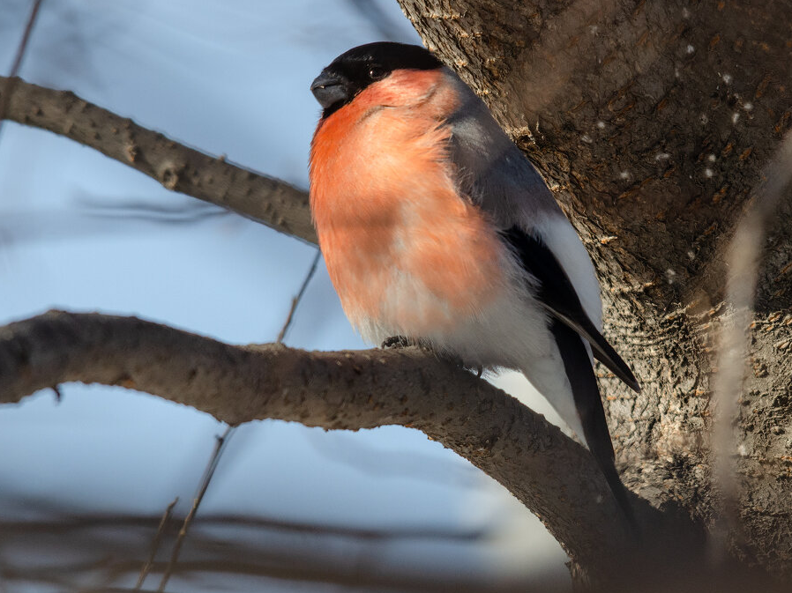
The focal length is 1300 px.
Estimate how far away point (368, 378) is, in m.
0.265
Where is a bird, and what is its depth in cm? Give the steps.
Location: (453, 236)
Edges: (326, 67), (631, 524)
Apparent span = sqrt((631 - 326)**2 + (524 - 67)**2) = 549 px
Actual span ~ 14.4 cm
Distance from the camera = focal length * actual span / apparent span = 1300 * 14.4 / 549 = 34.1 cm
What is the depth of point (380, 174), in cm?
34.1
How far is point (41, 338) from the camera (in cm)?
21.7
